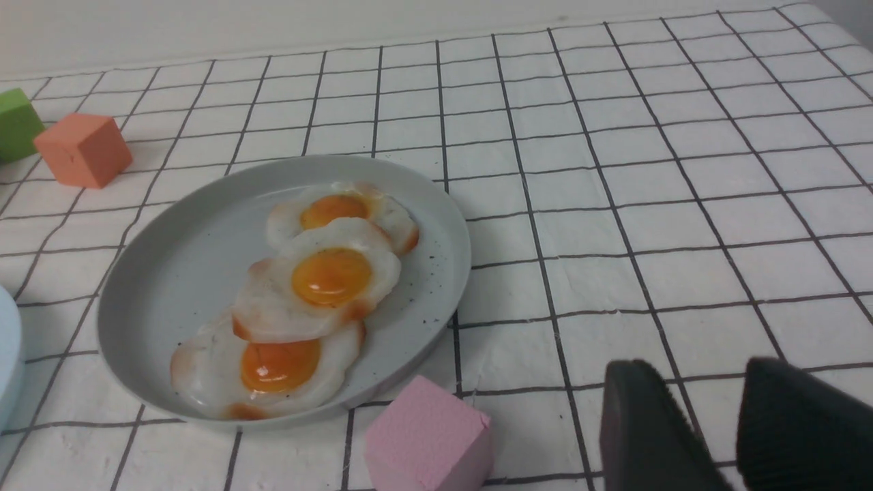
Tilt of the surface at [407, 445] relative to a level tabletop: 4 degrees
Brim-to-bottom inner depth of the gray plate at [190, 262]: 0.017 metres
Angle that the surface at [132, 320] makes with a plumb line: 52 degrees
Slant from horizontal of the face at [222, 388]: 7 degrees
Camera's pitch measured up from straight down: 48 degrees
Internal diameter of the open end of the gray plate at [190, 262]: 0.169 metres
